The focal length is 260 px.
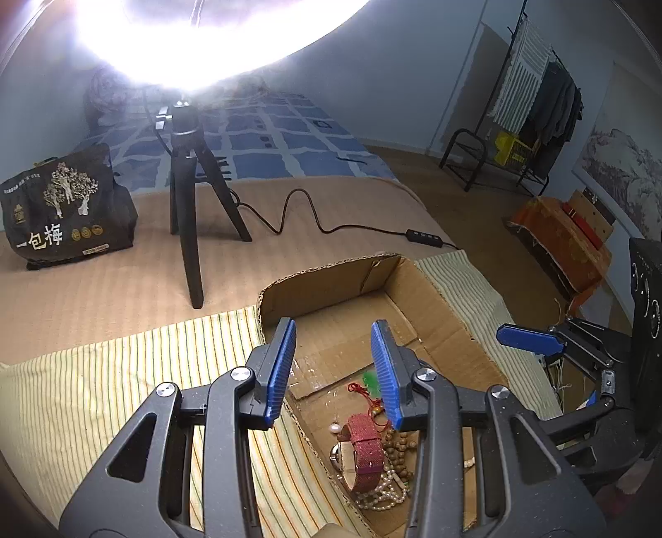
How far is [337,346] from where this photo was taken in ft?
0.79

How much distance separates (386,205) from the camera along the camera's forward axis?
46.5 centimetres

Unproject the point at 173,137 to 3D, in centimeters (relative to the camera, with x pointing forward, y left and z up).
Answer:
(17.2, 13.8, 10.8)

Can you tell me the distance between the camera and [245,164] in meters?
0.49

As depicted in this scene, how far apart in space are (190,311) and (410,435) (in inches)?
10.00

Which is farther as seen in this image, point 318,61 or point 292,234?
point 318,61

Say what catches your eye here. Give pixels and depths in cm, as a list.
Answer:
- red watch strap [366, 447]: 13.4 cm

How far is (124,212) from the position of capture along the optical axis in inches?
9.66

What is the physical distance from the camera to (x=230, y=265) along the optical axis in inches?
11.55

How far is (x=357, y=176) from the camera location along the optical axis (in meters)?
0.52

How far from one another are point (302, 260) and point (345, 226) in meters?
0.10

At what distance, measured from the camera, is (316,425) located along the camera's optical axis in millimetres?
185

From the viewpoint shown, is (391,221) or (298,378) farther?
(391,221)

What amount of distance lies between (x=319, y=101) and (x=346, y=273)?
1442mm

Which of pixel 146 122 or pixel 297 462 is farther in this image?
pixel 146 122

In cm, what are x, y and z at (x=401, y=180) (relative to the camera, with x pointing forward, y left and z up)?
(138.0, -40.1, 46.3)

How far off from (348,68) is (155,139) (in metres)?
1.21

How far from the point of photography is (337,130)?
0.80 meters
